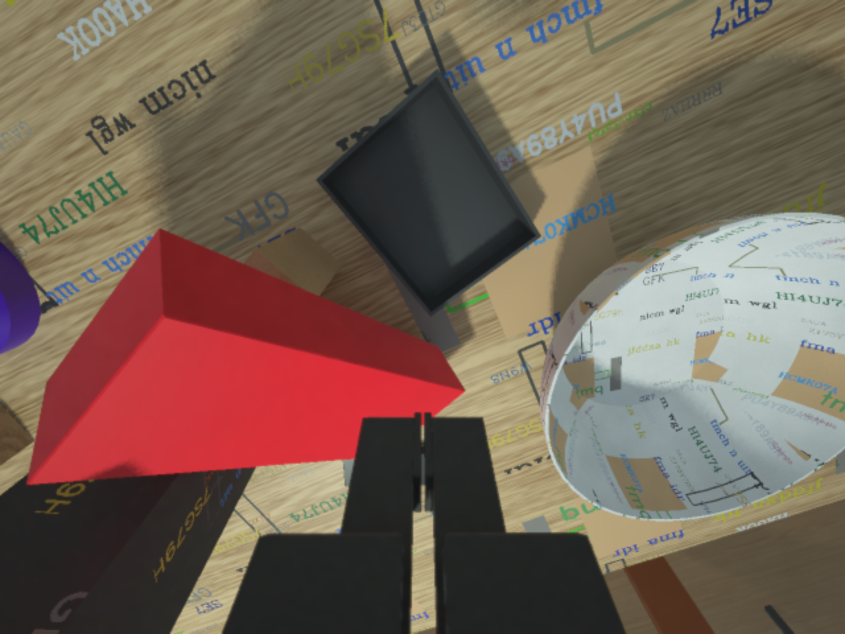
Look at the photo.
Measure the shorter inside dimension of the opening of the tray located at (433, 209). 0.070 m
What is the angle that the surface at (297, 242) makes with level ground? 90°
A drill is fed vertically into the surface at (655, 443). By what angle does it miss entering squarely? 57°
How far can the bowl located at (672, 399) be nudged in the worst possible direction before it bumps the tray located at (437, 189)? 0.035 m
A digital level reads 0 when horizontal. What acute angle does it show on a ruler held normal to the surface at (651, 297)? 90°
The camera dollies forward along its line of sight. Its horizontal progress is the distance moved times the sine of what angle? 23°
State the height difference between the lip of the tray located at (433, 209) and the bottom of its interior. 0.018 m
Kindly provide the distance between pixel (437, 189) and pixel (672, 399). 0.217 m
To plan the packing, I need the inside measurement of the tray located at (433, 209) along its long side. 0.089 m
